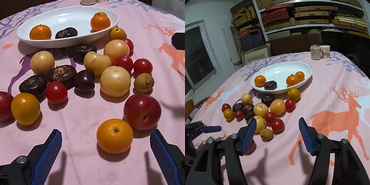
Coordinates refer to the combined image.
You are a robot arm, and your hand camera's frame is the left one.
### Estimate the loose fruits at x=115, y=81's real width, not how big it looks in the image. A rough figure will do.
4 centimeters

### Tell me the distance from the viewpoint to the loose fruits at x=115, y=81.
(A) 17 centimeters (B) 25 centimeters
A

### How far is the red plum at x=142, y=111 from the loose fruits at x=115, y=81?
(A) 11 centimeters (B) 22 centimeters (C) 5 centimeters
C

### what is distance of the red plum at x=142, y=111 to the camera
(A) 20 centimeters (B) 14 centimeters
B

